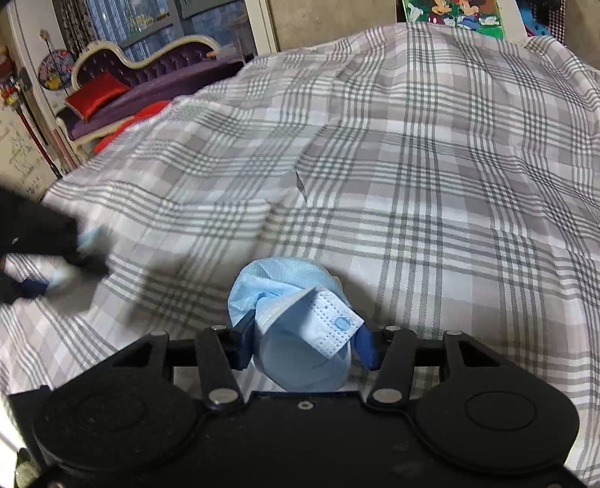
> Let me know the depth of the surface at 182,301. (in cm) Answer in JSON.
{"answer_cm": 22.1}
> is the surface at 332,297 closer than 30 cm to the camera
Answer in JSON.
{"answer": true}
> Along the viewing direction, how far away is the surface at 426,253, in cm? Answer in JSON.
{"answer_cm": 20.0}
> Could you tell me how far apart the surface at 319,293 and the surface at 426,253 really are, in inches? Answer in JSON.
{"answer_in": 4.6}
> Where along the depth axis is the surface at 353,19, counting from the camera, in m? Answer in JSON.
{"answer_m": 0.498}
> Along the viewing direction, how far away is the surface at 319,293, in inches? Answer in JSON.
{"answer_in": 4.7}
